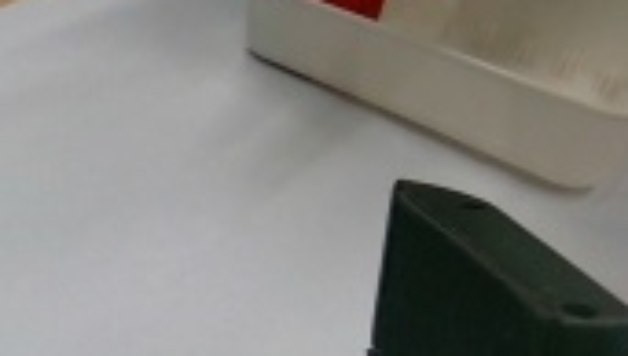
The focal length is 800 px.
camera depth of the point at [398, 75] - 45 cm.
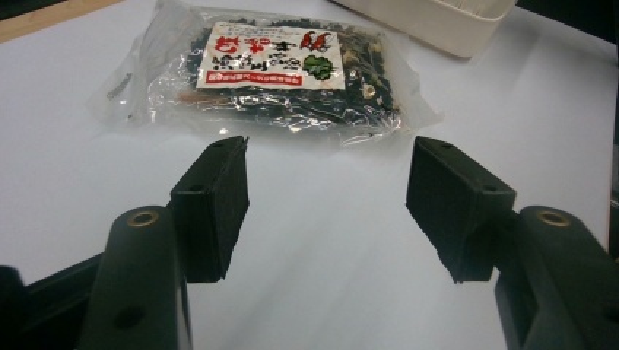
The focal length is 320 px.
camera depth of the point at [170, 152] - 23 cm.
